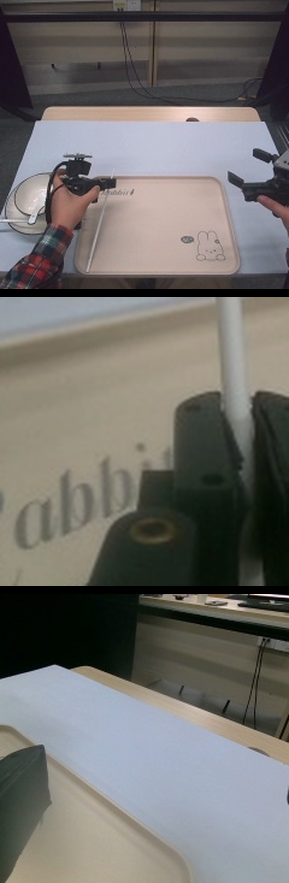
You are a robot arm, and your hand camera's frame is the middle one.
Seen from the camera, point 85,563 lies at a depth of 161 mm.
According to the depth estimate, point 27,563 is 155 mm from the camera.
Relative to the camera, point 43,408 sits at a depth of 173 mm.
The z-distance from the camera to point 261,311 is 226 mm.
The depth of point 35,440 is 169 mm.
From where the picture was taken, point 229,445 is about 94 mm away.
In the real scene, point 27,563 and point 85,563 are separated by 16 mm, point to point.
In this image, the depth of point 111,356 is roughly 190 mm.
